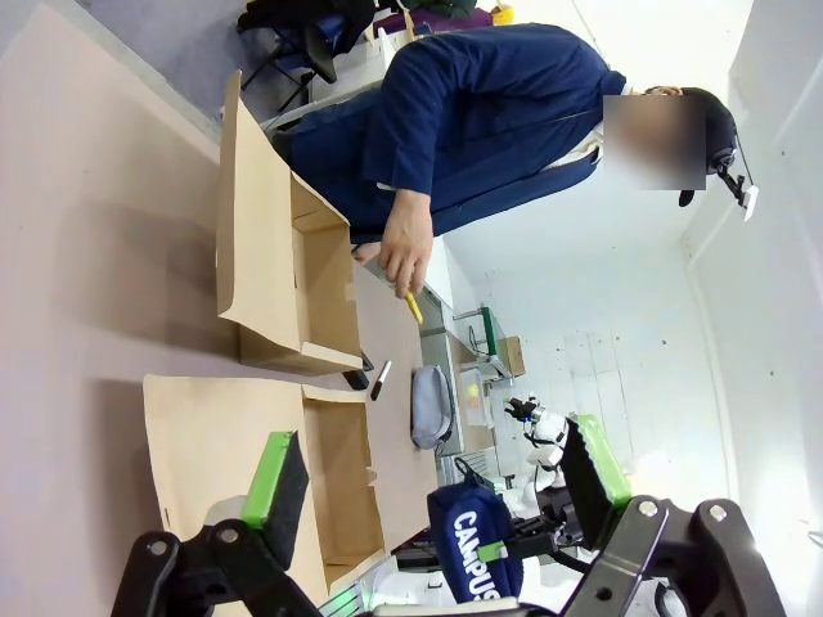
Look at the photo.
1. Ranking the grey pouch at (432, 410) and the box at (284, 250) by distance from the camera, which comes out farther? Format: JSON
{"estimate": "grey pouch"}
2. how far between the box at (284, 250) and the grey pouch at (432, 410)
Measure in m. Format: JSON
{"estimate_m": 0.727}
